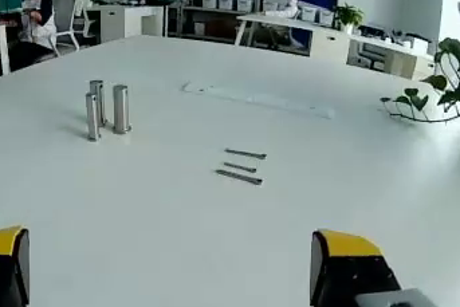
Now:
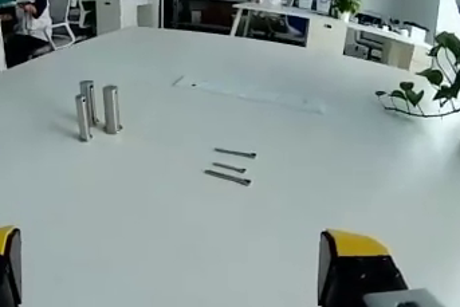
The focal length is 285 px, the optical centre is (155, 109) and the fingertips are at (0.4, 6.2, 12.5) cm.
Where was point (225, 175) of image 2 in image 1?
[236, 174]
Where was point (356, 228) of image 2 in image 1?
[350, 230]
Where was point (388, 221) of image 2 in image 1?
[393, 223]
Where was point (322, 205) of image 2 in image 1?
[328, 207]
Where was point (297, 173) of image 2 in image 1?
[305, 174]
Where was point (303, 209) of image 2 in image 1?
[309, 211]
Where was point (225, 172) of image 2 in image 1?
[236, 171]
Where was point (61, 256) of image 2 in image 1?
[69, 255]
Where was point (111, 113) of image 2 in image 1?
[121, 113]
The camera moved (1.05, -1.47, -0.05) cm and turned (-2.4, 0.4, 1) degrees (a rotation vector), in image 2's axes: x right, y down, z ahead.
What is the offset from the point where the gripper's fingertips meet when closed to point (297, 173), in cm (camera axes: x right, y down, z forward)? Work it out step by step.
Match in image 1: (305, 174)
Lens distortion: noticeable, but triangulation still works here
With the camera's turn undone = (305, 174) rotated by (2.4, -0.4, -1) degrees = (302, 159)
Disparity in y = 159 - 173 = -14 px
Pixels from centre = 159 - 109 = 50 px
Depth = (focal length * move down - pixels from centre * move ahead) / disparity = (285 * (-1.47) - 50 * (-0.05)) / (-14) = (-418.95 - (-2.5)) / (-14) = -416.45 / (-14) = 29.7 cm
Right of the camera: about 16.5 cm
Down from the camera: about 7.5 cm
Offset = (right, down, depth) - fingertips = (16.5, 7.5, 29.7) - (0.4, 6.2, 12.5) = (16.1, 1.3, 17.2) cm
Is that point where the fingertips would close? no
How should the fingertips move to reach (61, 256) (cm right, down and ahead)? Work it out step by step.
Match in image 1: (69, 255)
Lens distortion: too large to triangulate
Estimated depth: about 20.2 cm
Right of the camera: about -7.7 cm
Down from the camera: about 12.1 cm
Offset = (right, down, depth) - fingertips = (-7.7, 12.1, 20.2) - (0.4, 6.2, 12.5) = (-8.1, 5.9, 7.7) cm
Is that point where the fingertips would close? no
